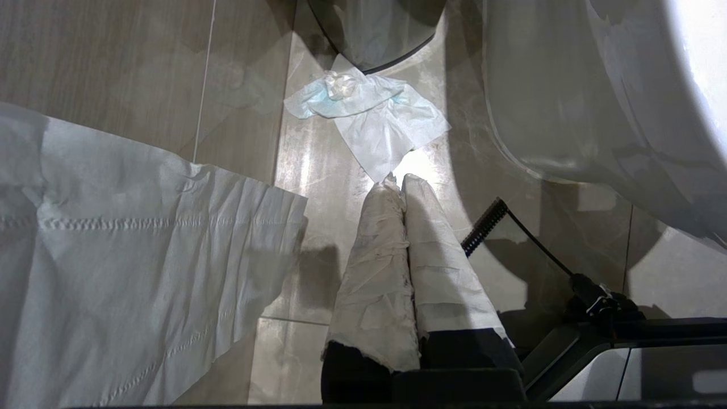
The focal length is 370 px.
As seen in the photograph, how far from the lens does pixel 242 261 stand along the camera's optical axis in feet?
0.699

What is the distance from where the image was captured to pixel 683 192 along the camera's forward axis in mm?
248

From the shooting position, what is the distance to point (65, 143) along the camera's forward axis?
3.38 inches

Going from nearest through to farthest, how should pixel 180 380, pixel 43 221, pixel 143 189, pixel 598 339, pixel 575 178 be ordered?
pixel 43 221 < pixel 143 189 < pixel 180 380 < pixel 598 339 < pixel 575 178

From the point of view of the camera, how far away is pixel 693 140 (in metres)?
0.218

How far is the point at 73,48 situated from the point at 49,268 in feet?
0.623

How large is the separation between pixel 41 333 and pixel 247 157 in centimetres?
43.2

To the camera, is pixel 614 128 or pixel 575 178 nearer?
pixel 614 128

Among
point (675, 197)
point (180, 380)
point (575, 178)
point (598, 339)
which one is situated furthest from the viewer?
point (575, 178)

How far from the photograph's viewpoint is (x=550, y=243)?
0.620 m

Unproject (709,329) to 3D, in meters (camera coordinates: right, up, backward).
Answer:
(0.376, -0.134, -0.390)

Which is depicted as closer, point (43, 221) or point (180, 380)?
point (43, 221)

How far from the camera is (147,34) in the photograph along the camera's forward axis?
0.270 m

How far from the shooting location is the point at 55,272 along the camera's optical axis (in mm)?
87

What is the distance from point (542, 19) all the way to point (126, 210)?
0.500 meters

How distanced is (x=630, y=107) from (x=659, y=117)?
0.030 metres

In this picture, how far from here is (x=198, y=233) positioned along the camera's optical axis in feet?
0.500

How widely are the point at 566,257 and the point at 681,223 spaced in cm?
33.5

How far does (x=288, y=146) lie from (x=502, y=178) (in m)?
0.373

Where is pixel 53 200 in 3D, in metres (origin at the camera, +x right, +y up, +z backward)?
(-0.071, 0.001, -0.084)

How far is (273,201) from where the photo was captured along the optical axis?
0.254 m

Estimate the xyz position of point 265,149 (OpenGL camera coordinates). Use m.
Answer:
(-0.150, 0.088, -0.573)

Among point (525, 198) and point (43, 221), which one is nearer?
point (43, 221)
